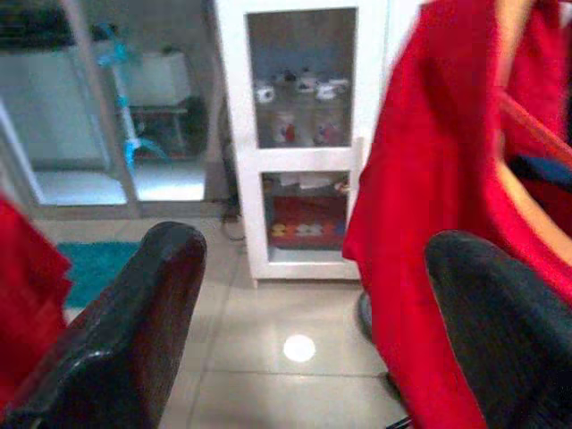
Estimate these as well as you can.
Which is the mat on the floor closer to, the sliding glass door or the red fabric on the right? The mat is closer to the sliding glass door.
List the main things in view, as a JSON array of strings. ["red fabric", "display cabinet", "gripper fingers", "tiled floor", "floor mat", "sliding glass door"]
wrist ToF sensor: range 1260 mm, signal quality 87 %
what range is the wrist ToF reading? 1260 mm
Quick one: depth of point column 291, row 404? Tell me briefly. 0.819 m, roughly.
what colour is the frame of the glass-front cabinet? White
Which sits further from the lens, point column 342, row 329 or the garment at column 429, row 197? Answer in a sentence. Point column 342, row 329 is the farther one.
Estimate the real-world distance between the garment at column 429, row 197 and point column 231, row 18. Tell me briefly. Roughly 0.674 m in a straight line.
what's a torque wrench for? It tightens a bolt or nut to a set torque so it isn't too loose or too tight.
